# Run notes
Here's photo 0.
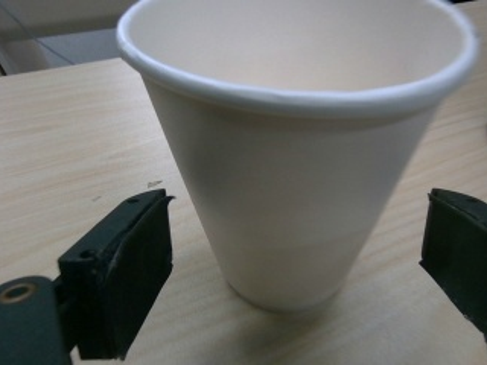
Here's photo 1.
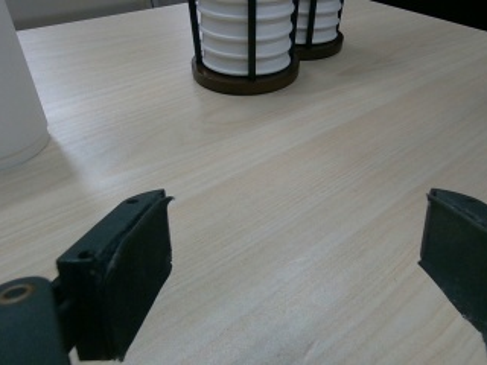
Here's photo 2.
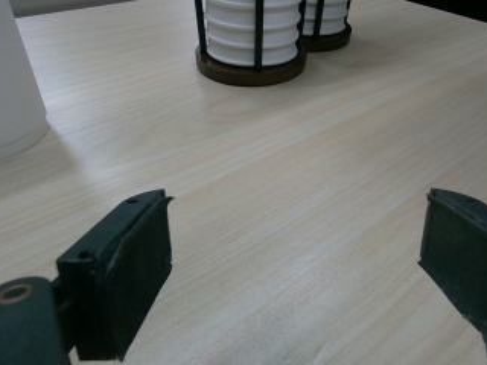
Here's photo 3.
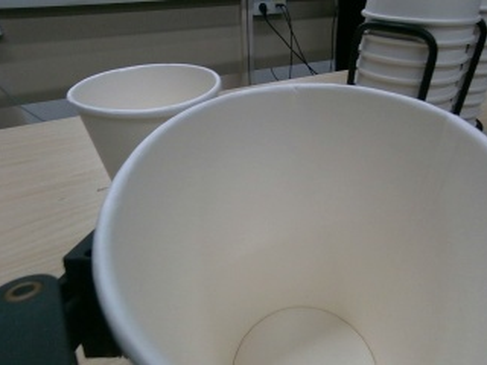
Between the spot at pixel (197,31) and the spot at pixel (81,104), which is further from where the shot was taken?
the spot at pixel (197,31)
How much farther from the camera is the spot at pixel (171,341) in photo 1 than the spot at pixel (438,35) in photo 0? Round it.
5 centimetres
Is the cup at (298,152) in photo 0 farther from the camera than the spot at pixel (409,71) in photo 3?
no
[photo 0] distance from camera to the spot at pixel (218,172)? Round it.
8 centimetres
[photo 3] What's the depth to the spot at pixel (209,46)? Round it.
162 centimetres
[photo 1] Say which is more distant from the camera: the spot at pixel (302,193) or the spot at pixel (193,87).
the spot at pixel (193,87)
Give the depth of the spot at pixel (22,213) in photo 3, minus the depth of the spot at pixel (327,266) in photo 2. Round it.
13 centimetres
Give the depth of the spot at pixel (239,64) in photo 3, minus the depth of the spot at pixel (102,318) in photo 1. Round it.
165 centimetres
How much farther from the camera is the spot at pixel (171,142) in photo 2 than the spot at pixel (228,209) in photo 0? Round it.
14 centimetres
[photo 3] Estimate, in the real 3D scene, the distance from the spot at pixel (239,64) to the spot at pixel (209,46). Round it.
18 centimetres
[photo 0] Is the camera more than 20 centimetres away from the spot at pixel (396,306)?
no
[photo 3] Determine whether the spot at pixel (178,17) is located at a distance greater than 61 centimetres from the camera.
yes
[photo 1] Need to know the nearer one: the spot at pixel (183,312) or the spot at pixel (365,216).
the spot at pixel (183,312)
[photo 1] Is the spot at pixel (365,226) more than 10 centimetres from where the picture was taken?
yes
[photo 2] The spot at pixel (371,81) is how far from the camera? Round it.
30 centimetres
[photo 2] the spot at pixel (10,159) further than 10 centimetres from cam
yes
